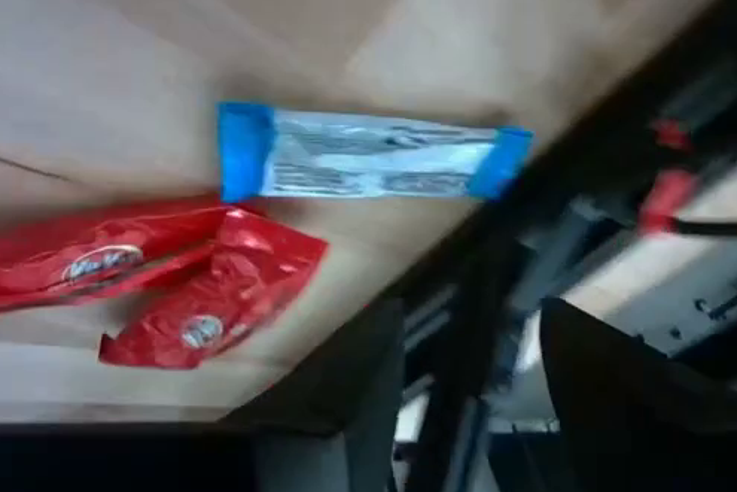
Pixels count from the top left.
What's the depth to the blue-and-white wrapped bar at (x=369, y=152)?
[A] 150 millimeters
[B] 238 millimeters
[A] 150 millimeters
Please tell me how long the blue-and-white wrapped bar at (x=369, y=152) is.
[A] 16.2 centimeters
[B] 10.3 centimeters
[B] 10.3 centimeters
